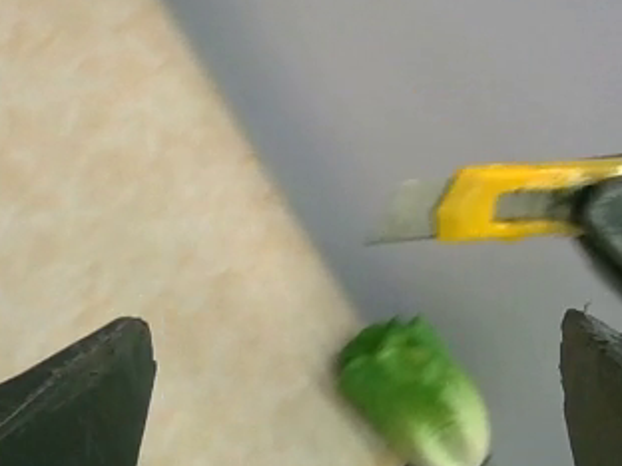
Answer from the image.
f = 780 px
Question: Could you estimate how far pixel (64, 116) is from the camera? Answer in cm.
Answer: approx. 70.8 cm

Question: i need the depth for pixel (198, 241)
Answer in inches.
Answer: approx. 29.5 in

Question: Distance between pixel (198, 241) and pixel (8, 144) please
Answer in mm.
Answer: approx. 191 mm

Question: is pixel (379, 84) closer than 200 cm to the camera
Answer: yes

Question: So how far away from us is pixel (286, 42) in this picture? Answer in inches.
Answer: approx. 36.1 in

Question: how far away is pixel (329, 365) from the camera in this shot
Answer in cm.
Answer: approx. 79.1 cm

